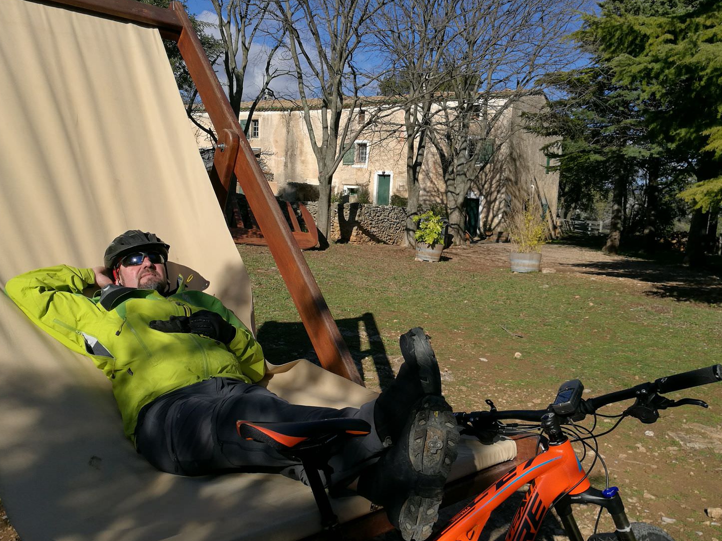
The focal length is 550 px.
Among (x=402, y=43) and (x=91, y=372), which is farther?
(x=402, y=43)

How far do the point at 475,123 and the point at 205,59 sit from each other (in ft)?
45.2

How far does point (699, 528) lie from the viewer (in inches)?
96.6

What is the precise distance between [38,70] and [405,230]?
12601 mm

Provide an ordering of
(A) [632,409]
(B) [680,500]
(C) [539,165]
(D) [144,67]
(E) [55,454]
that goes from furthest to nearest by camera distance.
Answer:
(C) [539,165], (D) [144,67], (B) [680,500], (E) [55,454], (A) [632,409]

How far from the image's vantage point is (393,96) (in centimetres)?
1384

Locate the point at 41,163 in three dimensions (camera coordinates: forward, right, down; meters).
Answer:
(2.75, -1.59, -0.53)

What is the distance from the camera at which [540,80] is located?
541 inches

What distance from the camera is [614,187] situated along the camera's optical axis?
16.8 m

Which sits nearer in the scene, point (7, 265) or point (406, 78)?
point (7, 265)

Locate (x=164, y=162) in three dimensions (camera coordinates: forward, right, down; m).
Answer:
(3.14, -1.12, -0.62)

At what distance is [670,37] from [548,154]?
868 cm

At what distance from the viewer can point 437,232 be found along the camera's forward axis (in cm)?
1212

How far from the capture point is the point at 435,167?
20.7 meters

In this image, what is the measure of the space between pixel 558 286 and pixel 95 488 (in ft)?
28.5

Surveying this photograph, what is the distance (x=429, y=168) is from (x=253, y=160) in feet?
59.9

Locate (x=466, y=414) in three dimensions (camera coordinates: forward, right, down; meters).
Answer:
(1.56, 0.30, 0.41)

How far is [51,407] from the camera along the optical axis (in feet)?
6.33

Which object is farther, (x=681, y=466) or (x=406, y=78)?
(x=406, y=78)

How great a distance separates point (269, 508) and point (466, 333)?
4.54 m

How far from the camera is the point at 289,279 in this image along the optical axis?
2.86 metres

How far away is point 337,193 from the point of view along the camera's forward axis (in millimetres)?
23292

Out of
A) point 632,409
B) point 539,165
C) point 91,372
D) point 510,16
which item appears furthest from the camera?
point 539,165
